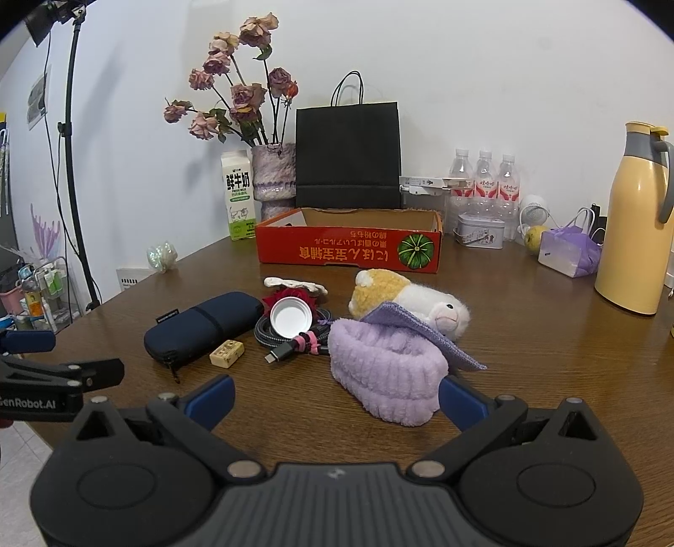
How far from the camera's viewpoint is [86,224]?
1.124 meters

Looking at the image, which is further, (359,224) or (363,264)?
(359,224)

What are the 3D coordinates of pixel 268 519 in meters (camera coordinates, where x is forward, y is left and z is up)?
(0.041, 0.011, -0.035)

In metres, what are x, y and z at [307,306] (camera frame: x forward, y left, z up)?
(0.314, 0.031, -0.004)

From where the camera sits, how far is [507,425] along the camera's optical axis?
68 mm

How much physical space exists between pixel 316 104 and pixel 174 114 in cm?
38.7

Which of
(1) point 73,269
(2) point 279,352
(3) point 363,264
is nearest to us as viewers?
(2) point 279,352

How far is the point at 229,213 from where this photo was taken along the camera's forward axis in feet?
2.430

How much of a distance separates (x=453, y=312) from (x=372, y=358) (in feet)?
0.377

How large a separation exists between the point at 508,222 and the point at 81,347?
0.906m

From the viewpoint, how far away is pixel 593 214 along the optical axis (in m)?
0.595

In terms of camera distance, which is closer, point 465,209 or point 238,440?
point 238,440

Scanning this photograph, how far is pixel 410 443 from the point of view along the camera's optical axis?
199 millimetres

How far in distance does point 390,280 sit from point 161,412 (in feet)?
0.846

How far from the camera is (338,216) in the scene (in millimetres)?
725

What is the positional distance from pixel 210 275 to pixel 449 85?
0.731 meters

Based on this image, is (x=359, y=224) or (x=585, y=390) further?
(x=359, y=224)

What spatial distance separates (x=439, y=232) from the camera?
46.6 centimetres

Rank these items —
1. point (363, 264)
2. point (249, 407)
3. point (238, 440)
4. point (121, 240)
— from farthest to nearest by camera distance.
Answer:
point (121, 240) > point (363, 264) > point (249, 407) > point (238, 440)

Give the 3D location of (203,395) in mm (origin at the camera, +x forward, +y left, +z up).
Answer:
(99, 47, -32)

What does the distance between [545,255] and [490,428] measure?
24.07 inches

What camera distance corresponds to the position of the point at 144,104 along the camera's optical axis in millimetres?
820

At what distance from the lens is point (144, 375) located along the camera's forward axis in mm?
271
